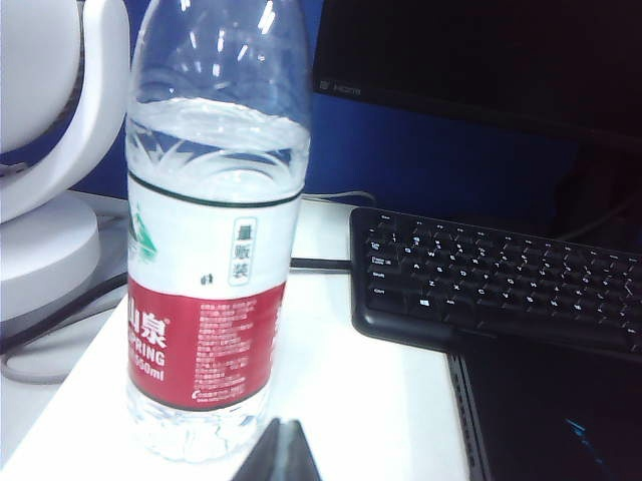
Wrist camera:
how much to nudge the hand left or right for the separate black keyboard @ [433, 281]
In meters, please. Just the number. Count right as positive.
Answer:
+0.083
Robot, how far forward along the approach axis is the separate black keyboard from your fingertips? In meters, please. Just the number.
Answer:
0.214
